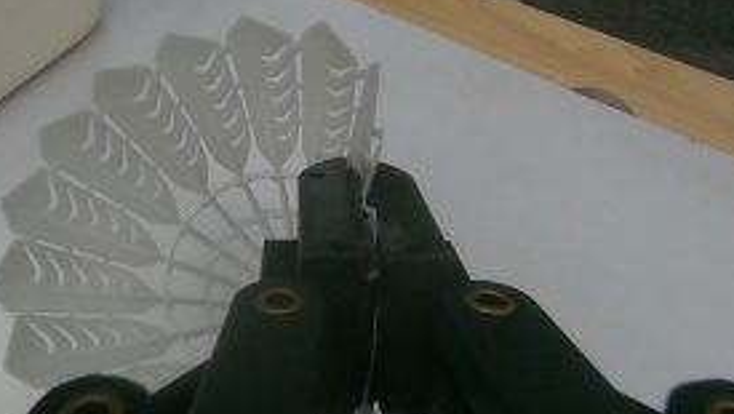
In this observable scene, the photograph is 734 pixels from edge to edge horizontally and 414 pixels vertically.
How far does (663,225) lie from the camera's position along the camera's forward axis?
1.061 ft

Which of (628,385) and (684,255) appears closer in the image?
(628,385)

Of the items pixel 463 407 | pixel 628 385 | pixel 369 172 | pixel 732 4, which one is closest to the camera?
pixel 463 407

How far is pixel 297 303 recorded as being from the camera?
0.241 feet

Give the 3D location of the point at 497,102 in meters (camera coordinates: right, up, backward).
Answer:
(0.077, 0.063, -0.356)

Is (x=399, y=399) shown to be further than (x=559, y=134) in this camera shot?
No

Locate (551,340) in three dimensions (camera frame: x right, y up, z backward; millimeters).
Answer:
(20, -15, -69)

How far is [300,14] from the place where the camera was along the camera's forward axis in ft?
1.237

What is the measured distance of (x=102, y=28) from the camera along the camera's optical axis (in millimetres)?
342

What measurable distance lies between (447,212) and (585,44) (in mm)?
209

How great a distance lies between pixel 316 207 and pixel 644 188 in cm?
28.7

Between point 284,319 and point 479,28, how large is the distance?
39.4 centimetres

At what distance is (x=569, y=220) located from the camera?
315 millimetres

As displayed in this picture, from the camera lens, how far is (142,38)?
1.125ft

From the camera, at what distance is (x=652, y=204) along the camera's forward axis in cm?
33.0

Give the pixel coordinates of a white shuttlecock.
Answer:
(182, 220)

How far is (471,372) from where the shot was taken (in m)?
0.066

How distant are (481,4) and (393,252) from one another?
400 millimetres
